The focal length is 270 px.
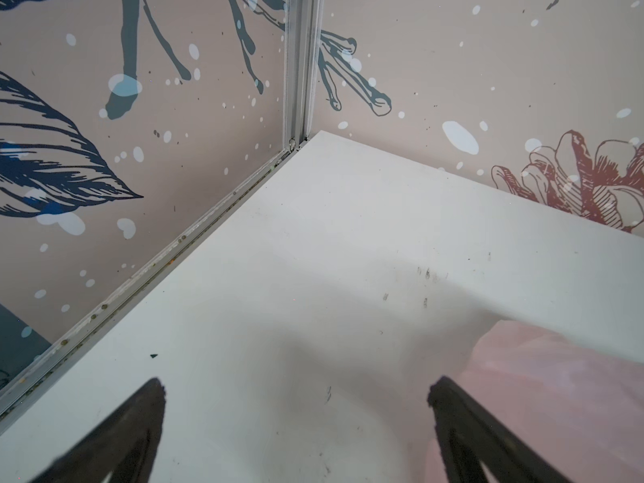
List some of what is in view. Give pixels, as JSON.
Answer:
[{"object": "bag", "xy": [581, 397]}]

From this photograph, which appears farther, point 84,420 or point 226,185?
point 226,185

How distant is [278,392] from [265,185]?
252 millimetres

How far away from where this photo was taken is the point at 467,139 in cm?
43.5

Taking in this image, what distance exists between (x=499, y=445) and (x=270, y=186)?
0.349 m

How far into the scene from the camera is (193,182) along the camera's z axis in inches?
13.67

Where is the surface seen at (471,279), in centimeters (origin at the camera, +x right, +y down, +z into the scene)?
(16.3, 3.9, 31.7)

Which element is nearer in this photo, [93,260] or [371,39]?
[93,260]

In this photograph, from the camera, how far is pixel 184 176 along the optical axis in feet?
1.071

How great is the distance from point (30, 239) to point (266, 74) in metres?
0.346

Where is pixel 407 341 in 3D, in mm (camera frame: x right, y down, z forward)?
(76, 85, 258)

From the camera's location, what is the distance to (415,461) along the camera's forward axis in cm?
20.0

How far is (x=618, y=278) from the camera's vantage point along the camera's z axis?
349 mm

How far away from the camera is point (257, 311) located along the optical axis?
25.4 centimetres

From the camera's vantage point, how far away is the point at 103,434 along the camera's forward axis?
0.212 feet

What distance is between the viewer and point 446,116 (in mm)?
428

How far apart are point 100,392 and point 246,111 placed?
354 mm

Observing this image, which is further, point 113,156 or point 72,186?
point 113,156
